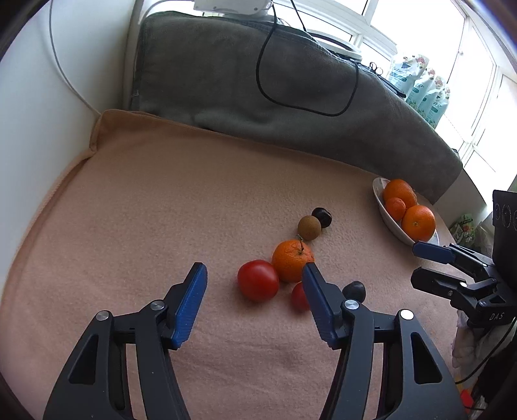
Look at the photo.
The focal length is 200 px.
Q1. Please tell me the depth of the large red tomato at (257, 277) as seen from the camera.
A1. 13.6 centimetres, roughly.

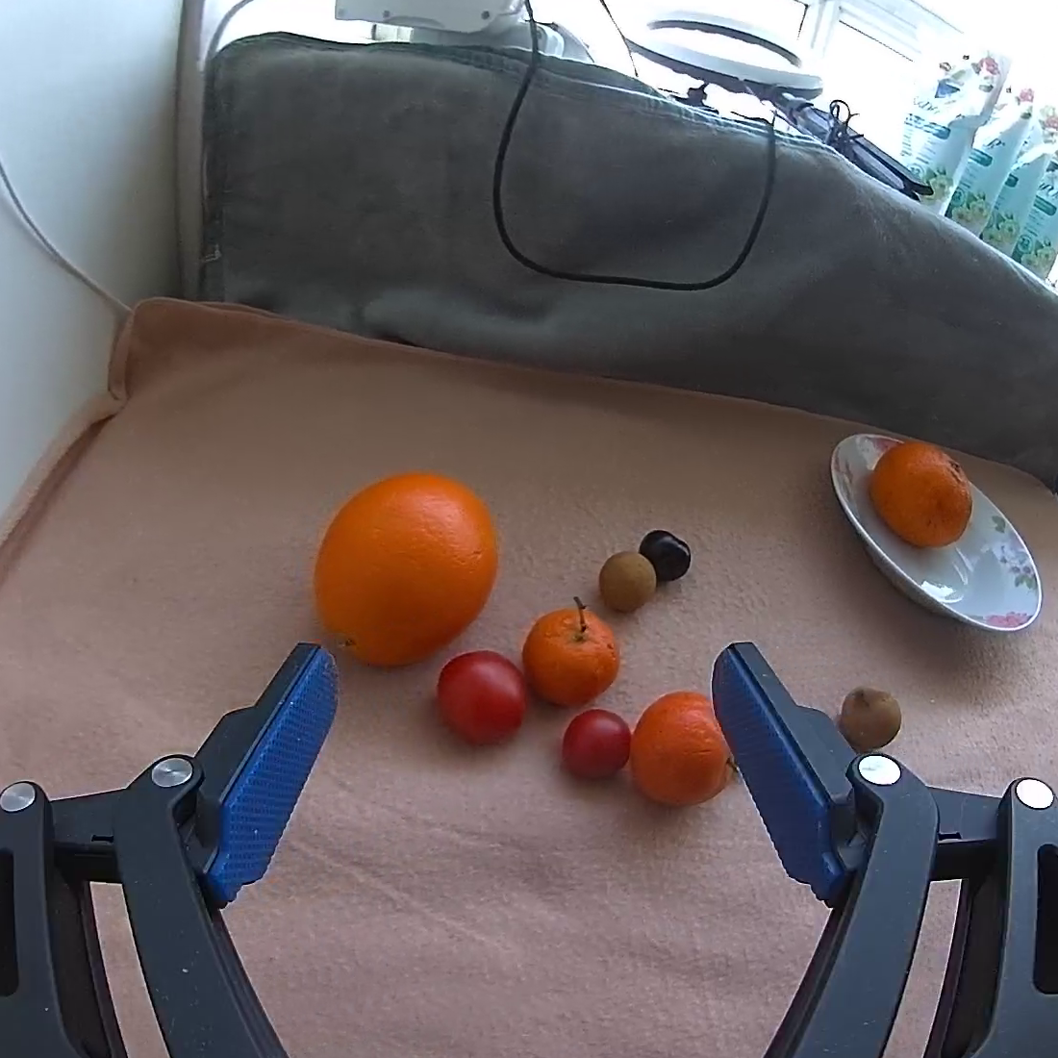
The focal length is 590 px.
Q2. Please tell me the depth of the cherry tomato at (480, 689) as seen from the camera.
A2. 19.1 centimetres, roughly.

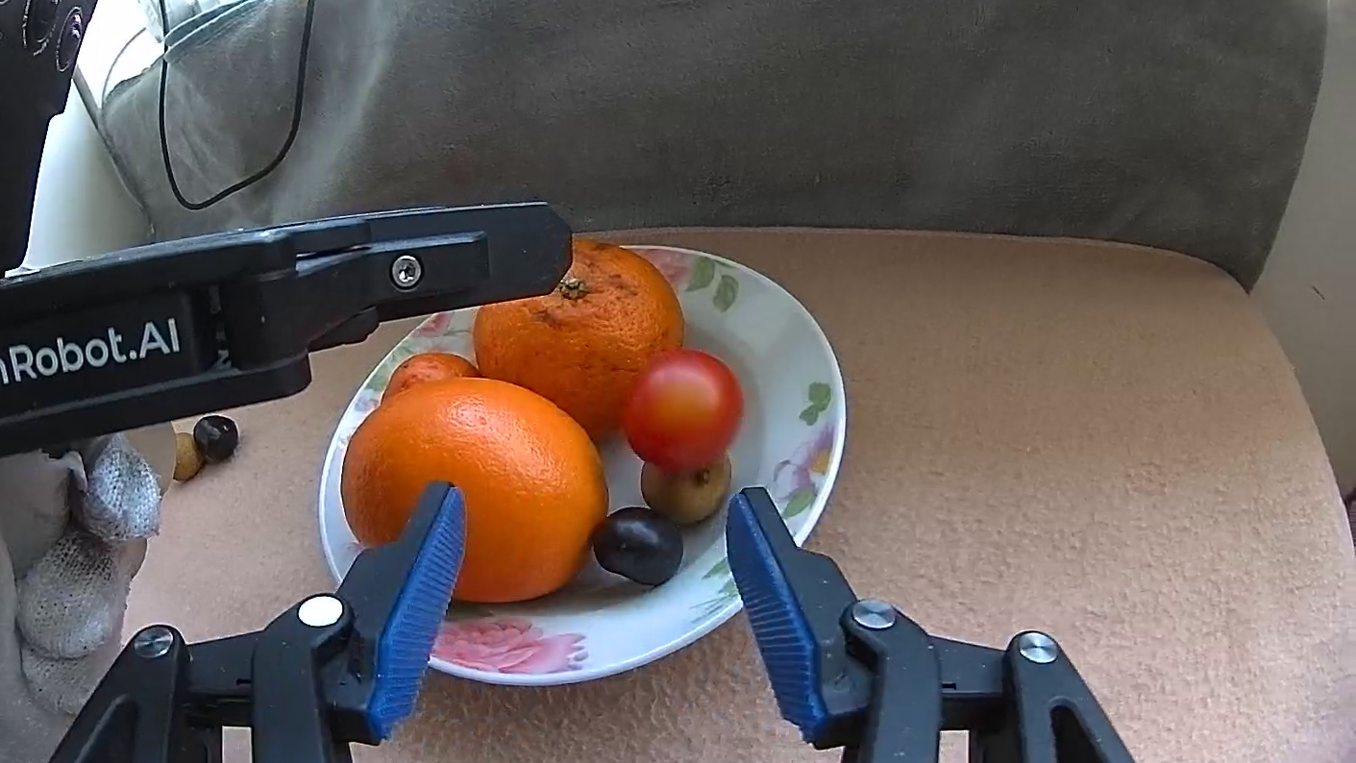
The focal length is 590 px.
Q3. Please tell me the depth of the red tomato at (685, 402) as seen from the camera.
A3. 13.9 centimetres, roughly.

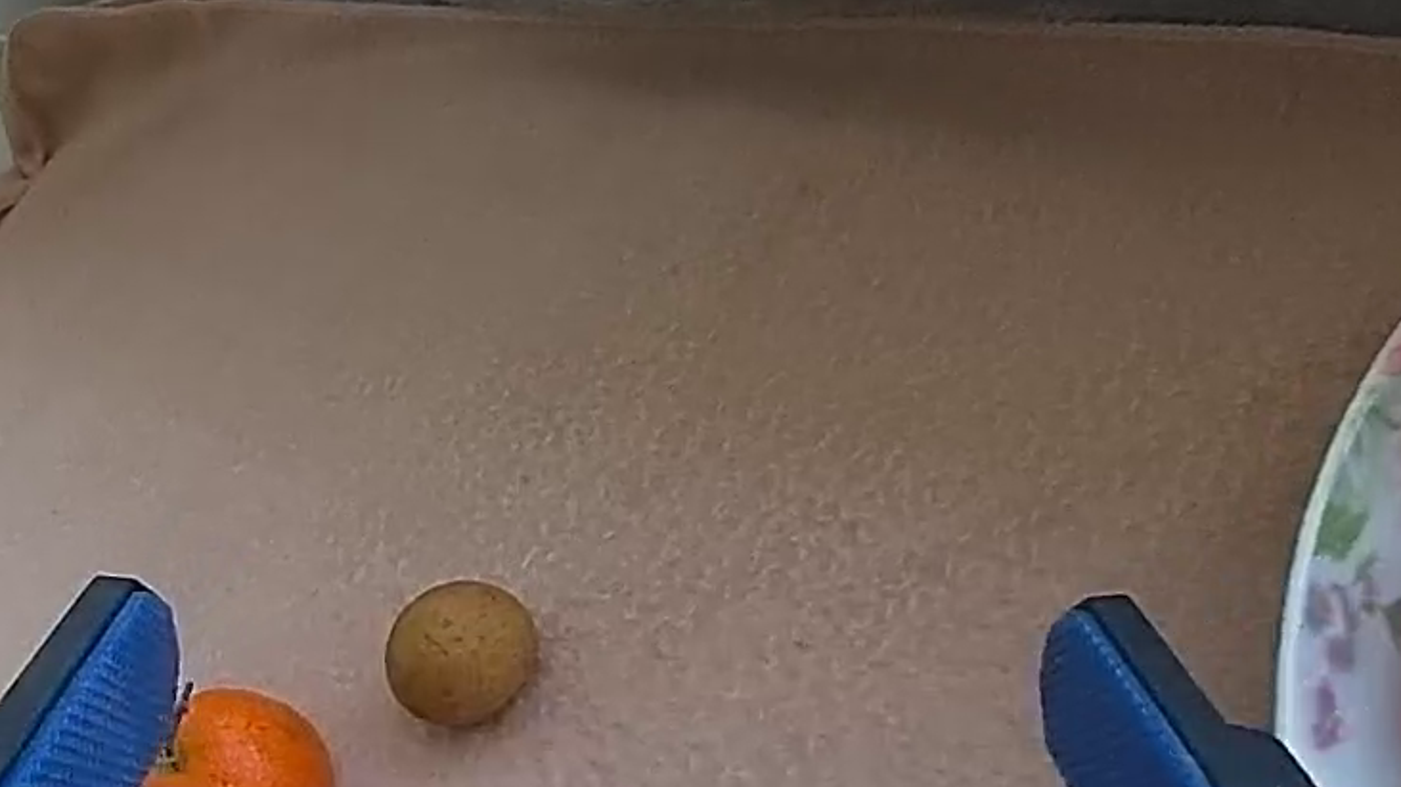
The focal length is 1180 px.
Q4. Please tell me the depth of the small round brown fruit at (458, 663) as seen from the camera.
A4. 19.5 centimetres, roughly.

